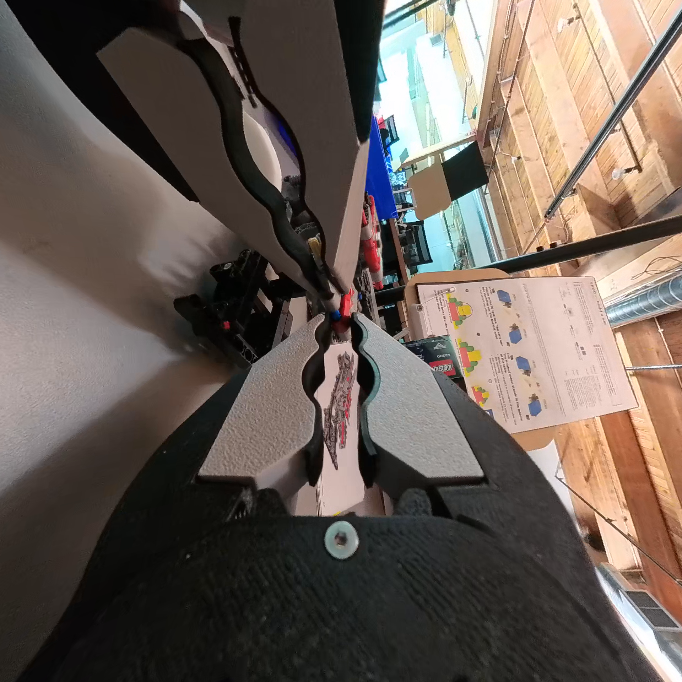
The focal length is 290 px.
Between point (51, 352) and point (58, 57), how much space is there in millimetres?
79

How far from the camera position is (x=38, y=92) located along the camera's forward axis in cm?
9.6

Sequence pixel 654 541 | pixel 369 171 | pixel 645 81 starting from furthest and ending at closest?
pixel 654 541, pixel 645 81, pixel 369 171

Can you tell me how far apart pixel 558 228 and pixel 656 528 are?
477.9cm

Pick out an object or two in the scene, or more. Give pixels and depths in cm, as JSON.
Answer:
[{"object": "open instruction booklet", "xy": [339, 398], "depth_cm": 30.7}, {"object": "board", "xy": [528, 354], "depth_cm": 53.1}]

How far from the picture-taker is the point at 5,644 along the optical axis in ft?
0.22

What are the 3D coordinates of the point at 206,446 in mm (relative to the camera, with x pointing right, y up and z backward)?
(-33, -26, -70)

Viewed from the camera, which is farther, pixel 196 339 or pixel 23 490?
pixel 196 339

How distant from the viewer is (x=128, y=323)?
10.9 centimetres

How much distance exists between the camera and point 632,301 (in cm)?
268.6

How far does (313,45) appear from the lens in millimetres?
69

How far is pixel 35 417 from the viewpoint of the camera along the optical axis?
0.259ft

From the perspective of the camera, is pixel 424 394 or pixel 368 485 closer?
pixel 424 394

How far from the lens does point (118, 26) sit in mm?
70

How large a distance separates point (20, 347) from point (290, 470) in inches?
3.24

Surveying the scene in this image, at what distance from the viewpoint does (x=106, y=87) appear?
7.8 centimetres

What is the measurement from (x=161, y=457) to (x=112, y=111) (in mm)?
97

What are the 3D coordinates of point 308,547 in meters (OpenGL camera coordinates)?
(-0.006, -0.035, -0.049)
